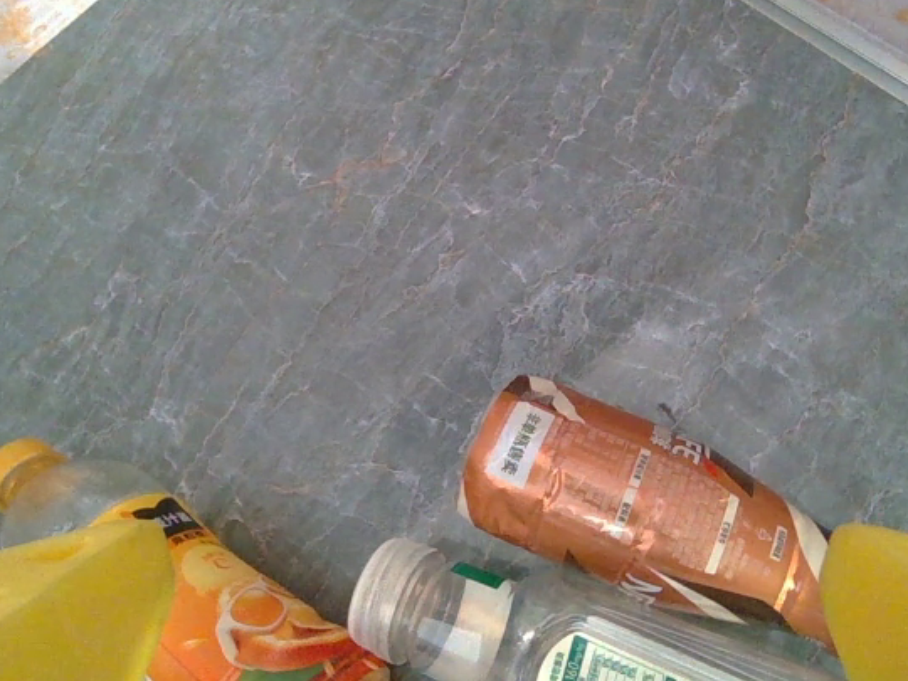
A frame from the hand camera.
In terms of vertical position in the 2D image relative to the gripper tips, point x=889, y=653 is further down.
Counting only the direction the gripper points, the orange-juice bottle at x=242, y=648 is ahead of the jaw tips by 3.2 in.
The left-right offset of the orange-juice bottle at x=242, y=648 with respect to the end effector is 3.4 in left.
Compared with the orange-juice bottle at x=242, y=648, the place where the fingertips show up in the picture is higher.
